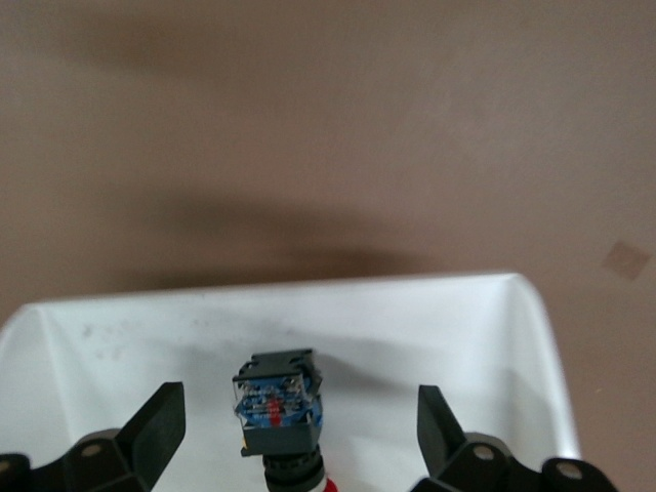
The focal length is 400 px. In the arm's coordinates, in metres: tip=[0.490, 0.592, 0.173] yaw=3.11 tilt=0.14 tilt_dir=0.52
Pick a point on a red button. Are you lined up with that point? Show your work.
Red button: at (279, 413)
Spot straight below the gripper: (321, 339)
Error right in the image ≈ -0.016 m
Error up in the image ≈ -0.026 m
Image right, in the arm's axes = (cos(yaw), sin(yaw)) = (cos(3.11), sin(3.11)) = (-1.000, 0.032)
Image up, in the arm's axes = (-sin(yaw), cos(yaw)) = (-0.032, -1.000)
Move = error right × image right + error up × image up = -0.016 × (-1.000, 0.032) + (-0.026) × (-0.032, -1.000) = (0.017, 0.025) m
Goal = tip + move = (0.490, 0.592) + (0.017, 0.025) = (0.507, 0.617) m
Length of the move = √(0.017² + 0.025²) = 0.030 m
Lined up (within 0.02 m)? 0.030 ≥ 0.02, so no
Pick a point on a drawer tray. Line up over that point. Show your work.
Drawer tray: at (461, 339)
Spot straight below the gripper: (321, 339)
Error right in the image ≈ 0.076 m
Error up in the image ≈ 0.000 m
Image right, in the arm's axes = (cos(yaw), sin(yaw)) = (cos(3.11), sin(3.11)) = (-1.000, 0.032)
Image up, in the arm's axes = (-sin(yaw), cos(yaw)) = (-0.032, -1.000)
Move = error right × image right + error up × image up = 0.076 × (-1.000, 0.032) + 0.000 × (-0.032, -1.000) = (-0.076, 0.002) m
Goal = tip + move = (0.490, 0.592) + (-0.076, 0.002) = (0.414, 0.594) m
Length of the move = √((-0.076)² + 0.002²) = 0.076 m
Lined up already (within 0.02 m)? 0.076 ≥ 0.02, so no
